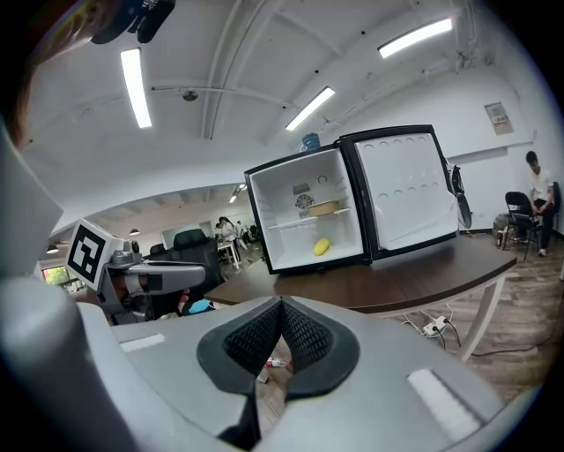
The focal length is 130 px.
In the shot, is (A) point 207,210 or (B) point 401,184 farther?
(A) point 207,210

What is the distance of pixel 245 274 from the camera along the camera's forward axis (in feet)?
2.392

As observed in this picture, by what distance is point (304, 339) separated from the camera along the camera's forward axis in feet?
0.249

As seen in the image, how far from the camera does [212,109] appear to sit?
197.5cm

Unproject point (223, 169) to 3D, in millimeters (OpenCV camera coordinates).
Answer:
(-1500, -1429, 3065)

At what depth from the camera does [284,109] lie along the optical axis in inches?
98.28

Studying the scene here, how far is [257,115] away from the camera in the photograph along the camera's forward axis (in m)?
2.509

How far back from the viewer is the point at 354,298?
1.019 ft

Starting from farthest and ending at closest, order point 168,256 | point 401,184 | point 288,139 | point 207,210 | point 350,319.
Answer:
point 207,210, point 288,139, point 168,256, point 401,184, point 350,319

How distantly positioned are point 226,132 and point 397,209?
3762 mm

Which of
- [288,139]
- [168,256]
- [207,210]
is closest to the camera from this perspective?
[168,256]

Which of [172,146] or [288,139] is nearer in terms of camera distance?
[172,146]

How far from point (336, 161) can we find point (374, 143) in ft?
0.545

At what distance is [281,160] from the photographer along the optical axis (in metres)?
0.510

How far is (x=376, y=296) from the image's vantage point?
0.286 meters

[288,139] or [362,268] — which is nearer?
[362,268]

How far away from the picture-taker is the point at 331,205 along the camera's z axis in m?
0.510

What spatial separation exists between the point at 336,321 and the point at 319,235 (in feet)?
2.195

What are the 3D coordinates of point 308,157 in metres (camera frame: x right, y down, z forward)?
(0.104, -0.273, 0.489)

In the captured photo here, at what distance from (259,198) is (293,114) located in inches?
123.83

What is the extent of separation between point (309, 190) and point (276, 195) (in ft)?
0.619

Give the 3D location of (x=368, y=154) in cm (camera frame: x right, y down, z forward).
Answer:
(30.4, -25.5, 38.8)

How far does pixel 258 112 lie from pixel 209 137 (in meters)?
1.348
